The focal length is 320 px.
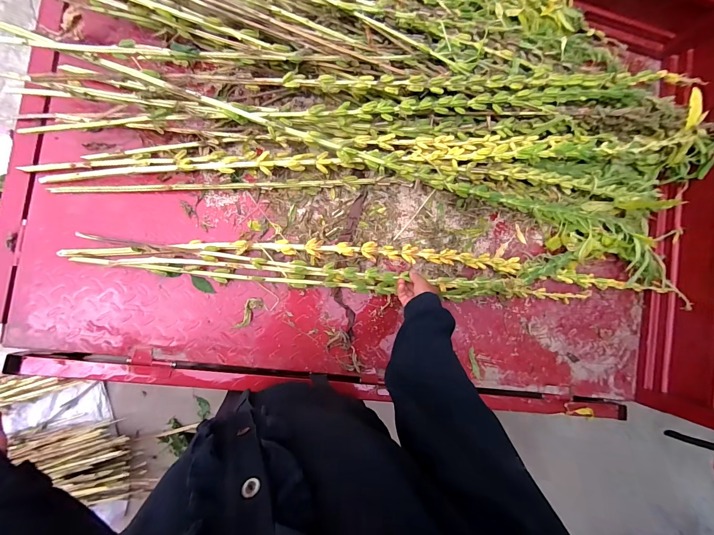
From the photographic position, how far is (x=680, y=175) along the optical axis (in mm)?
812

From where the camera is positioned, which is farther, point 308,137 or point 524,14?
point 524,14

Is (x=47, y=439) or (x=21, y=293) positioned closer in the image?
(x=21, y=293)

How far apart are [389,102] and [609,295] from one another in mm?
745

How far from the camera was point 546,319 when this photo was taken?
820mm

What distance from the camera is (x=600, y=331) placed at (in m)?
0.840

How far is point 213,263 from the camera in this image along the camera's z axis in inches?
26.21

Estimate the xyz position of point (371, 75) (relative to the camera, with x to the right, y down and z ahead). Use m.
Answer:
(0.029, -0.372, 0.628)

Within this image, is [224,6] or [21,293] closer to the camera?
[224,6]

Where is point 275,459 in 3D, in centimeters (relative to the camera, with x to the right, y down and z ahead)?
(-6.7, 15.9, 26.9)

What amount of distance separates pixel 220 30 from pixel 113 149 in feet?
1.048

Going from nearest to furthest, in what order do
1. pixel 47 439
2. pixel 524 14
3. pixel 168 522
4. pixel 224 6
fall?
1. pixel 168 522
2. pixel 224 6
3. pixel 524 14
4. pixel 47 439

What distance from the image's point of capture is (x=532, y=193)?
2.516 ft

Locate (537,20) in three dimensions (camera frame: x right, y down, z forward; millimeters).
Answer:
(429, -587, 772)

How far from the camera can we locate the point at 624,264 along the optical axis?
2.760 feet

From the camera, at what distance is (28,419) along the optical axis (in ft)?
3.592

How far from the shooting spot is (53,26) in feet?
2.132

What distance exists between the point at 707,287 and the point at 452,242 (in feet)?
1.975

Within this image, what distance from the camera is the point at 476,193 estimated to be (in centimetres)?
68.7

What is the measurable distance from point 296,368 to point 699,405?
0.924 meters

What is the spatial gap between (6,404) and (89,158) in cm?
96.3

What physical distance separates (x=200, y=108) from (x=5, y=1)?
4.225 feet

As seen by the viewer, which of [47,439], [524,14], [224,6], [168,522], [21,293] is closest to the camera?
[168,522]
